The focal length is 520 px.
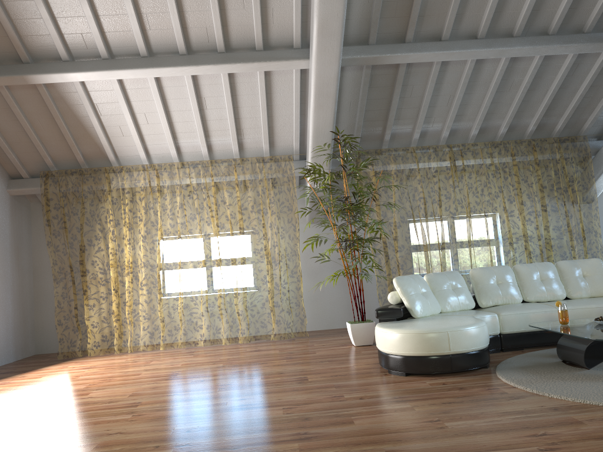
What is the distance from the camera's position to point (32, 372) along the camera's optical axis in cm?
601

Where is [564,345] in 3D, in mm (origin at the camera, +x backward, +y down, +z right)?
(-3958, 904, 1993)

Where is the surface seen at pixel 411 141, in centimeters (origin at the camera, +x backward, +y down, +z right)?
(-754, -122, 159)

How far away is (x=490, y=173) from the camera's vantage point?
1266 centimetres

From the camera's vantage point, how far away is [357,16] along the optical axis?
571 centimetres

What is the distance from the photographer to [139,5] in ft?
17.6

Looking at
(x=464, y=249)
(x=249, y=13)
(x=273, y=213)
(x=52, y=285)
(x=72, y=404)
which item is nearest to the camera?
(x=72, y=404)

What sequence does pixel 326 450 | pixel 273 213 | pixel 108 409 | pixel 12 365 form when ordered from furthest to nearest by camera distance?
pixel 273 213 → pixel 12 365 → pixel 108 409 → pixel 326 450

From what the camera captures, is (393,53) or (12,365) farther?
(12,365)

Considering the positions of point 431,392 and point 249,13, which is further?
point 249,13

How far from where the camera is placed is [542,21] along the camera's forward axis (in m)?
6.00

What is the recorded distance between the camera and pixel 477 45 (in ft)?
19.6

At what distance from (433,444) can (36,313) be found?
7.03m

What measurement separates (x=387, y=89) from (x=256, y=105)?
1695 mm

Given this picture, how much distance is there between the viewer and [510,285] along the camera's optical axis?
540cm

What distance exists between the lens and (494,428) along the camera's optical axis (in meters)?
2.72

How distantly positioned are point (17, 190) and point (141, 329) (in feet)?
22.9

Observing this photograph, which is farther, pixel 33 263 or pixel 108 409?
pixel 33 263

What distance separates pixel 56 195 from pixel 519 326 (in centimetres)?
1525

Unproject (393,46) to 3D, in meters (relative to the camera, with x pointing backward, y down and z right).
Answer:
(-5.95, -2.05, 1.04)

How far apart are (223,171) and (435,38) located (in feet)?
30.3

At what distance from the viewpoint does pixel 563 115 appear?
7414 mm

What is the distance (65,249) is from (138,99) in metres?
11.3
